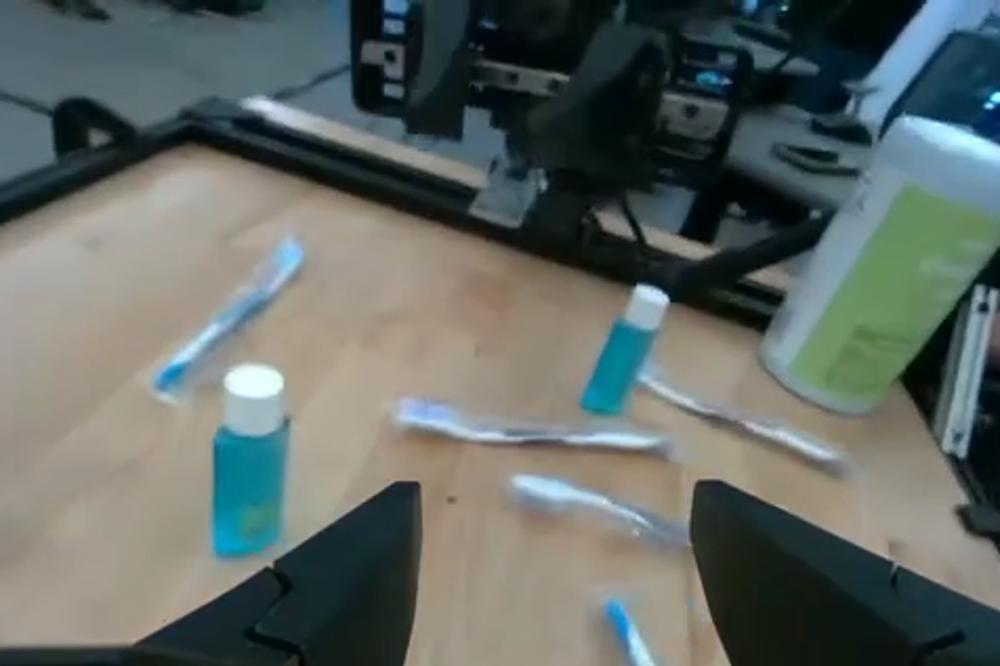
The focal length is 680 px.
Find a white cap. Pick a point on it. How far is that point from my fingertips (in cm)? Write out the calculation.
Where the fingertips would meet: pixel (554, 503), depth: about 11.0 cm
White cap: pixel (255, 381), depth: about 26.4 cm
Forward = object depth - fingertip depth = 26.4 - 11.0 = 15.4 cm
Right of the fingertips: about -10.2 cm
Down from the fingertips: about -2.0 cm
Total distance = sqrt(forward^2 + right^2 + down^2) = sqrt(15.4^2 + (-10.2)^2 + (-2.0)^2) = 18.6 cm
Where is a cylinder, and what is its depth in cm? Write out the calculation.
Pixel: (944, 192)
Edges: (835, 219), (952, 305)
Span in pixels = sqrt((952 - 835)^2 + (305 - 219)^2) = 145 px
Physical span: about 10.4 cm
Depth = focal length * physical span / span in pixels = 680 * 10.4 / 145 = 48.8 cm
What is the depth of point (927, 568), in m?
0.425
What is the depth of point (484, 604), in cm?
32.0
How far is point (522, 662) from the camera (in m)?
0.300
